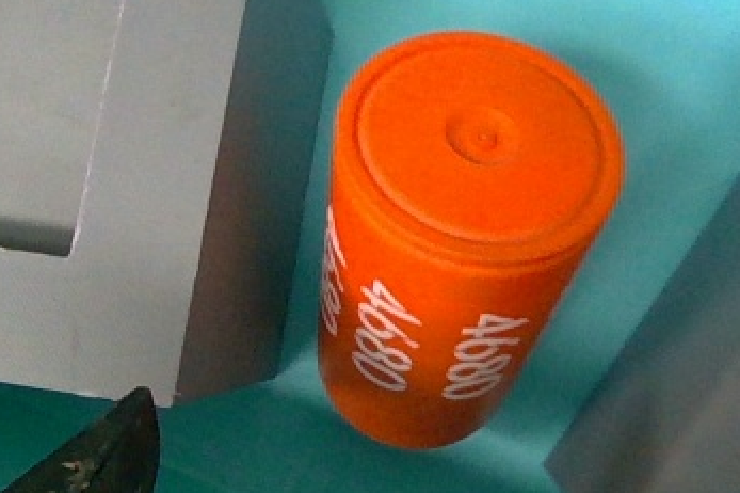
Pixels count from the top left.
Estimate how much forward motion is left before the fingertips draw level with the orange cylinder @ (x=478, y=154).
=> Roughly 2.6 cm ahead of the tips.
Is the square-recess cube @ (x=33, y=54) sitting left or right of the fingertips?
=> Easy: left.
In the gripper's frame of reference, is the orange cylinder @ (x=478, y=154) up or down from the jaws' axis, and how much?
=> The TCP, moving up or down in the gripper's own frame to center on the orange cylinder @ (x=478, y=154), needs to go 2.1 cm up.
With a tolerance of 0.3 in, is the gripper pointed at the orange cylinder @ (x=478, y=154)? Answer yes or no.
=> No
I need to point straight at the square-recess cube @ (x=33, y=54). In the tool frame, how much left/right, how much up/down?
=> Move the gripper 7.4 cm to the left and 2.3 cm up.
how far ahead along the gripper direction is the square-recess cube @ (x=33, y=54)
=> 6.1 cm or so.
